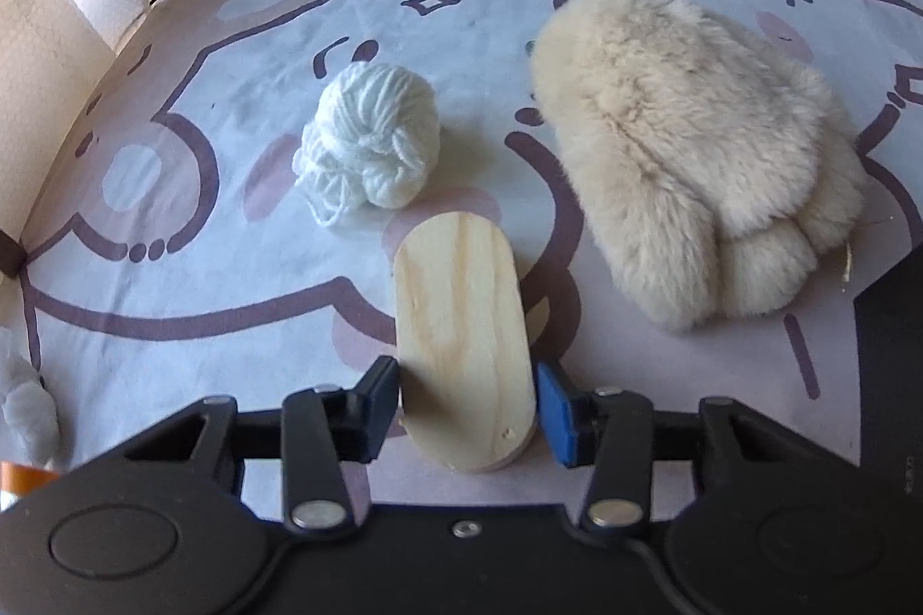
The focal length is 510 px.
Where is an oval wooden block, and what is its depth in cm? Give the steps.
Location: (462, 344)
Endpoints: (398, 348), (526, 336)
Apparent span = sqrt((526 - 398)**2 + (348 - 336)**2) = 129 px
Real span ~ 3.7 cm
Distance = focal length * real span / apparent span = 510 * 3.7 / 129 = 14.6 cm
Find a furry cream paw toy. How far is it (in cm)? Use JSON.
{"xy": [711, 164], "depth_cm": 15.3}
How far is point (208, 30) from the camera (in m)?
0.331
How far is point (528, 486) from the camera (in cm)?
16.5
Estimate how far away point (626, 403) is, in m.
0.090
